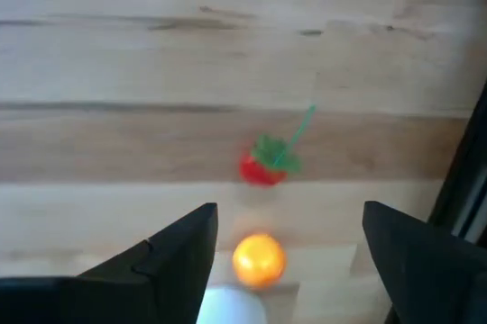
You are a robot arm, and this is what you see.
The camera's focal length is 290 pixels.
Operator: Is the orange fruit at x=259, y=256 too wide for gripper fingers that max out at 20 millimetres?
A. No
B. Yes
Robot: B.
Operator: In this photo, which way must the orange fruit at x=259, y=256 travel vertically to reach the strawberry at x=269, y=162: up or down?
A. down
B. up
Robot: B.
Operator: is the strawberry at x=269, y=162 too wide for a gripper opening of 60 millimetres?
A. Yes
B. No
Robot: B.
